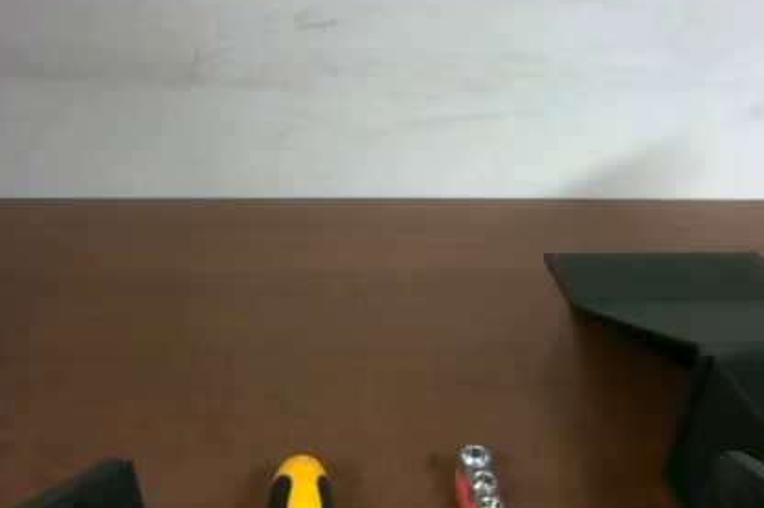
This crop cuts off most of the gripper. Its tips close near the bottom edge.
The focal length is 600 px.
- the screwdriver at 302,497 lateral offset from jaws: left 0.05 m
- the screwdriver at 302,497 depth along approach from fingertips: 0.12 m
- Up/down (gripper camera) from the gripper axis to the screwdriver at 302,497: down
